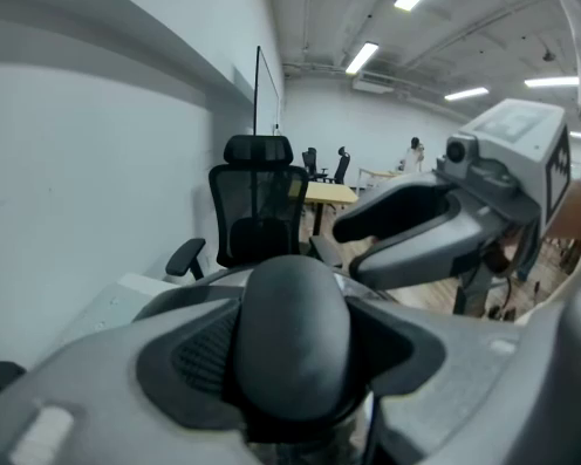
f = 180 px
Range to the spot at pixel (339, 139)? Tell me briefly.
I'd say 3.74 meters.
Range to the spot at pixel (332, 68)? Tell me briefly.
I'd say 2.66 meters.
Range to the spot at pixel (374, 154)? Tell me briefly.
I'd say 3.82 meters.
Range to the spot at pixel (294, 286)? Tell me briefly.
I'd say 0.09 meters.
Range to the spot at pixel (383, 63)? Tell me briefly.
I'd say 2.47 meters.
